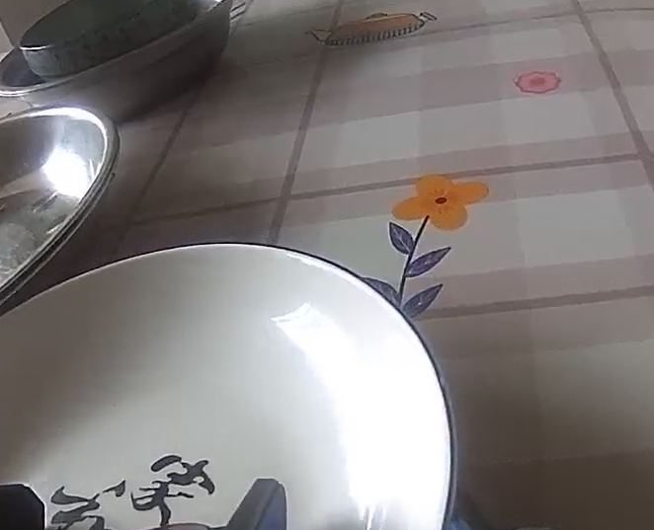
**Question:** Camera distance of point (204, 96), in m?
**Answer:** Looks like 0.413 meters.

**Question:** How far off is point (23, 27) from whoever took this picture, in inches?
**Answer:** It's 71.4 inches away.

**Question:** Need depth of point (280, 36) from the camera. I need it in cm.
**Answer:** Point (280, 36) sits about 45.9 centimeters away.

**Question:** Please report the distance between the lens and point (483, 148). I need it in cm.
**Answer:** Close to 29.9 centimeters.

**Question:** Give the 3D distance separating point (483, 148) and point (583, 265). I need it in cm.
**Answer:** Around 8.4 centimeters.

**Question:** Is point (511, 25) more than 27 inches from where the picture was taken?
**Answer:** No

